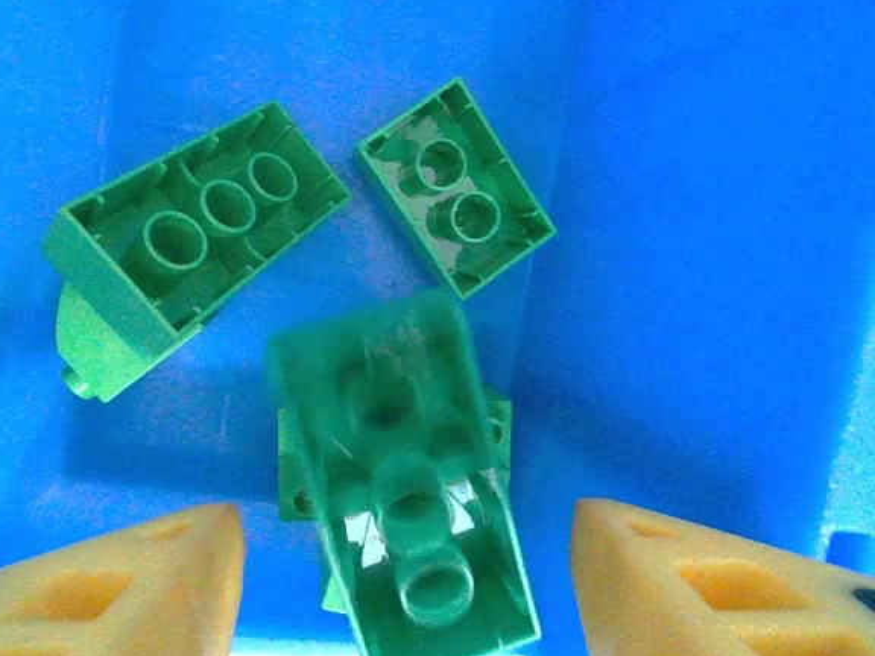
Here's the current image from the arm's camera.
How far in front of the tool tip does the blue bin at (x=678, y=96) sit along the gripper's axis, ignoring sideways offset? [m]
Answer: 0.062
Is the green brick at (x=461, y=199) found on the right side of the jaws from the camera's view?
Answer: Yep.
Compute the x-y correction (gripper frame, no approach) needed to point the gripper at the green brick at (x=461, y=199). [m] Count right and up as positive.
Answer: [0.014, 0.031]
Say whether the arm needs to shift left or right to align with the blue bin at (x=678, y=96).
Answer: right
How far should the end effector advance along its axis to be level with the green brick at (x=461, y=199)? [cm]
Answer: 8.3
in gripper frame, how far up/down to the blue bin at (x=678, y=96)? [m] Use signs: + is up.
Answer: 0.059
